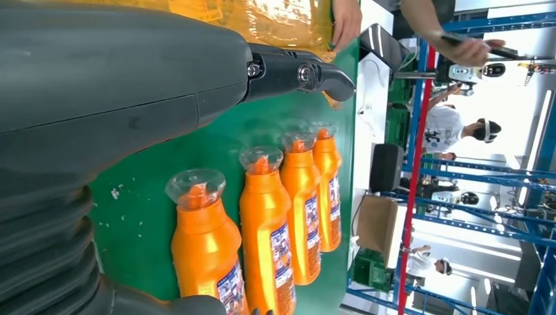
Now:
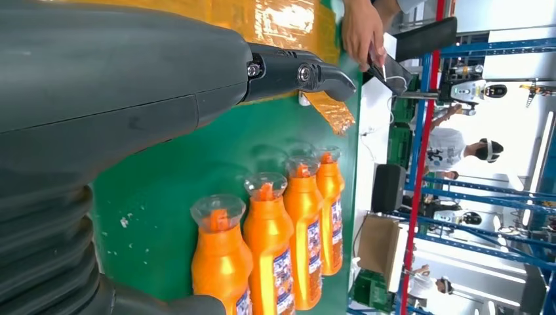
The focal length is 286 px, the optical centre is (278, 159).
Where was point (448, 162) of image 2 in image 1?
[446, 143]
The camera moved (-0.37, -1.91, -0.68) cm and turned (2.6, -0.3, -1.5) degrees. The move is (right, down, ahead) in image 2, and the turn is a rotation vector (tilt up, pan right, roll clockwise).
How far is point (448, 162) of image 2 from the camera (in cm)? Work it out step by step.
In image 1: (446, 143)
Lens distortion: small
With the camera's turn undone = (446, 143) rotated by (-2.6, 0.3, 1.5) degrees = (448, 160)
Disparity in y = 160 - 162 = -2 px, too small to triangulate
Depth by eye ≈ 238.2 cm
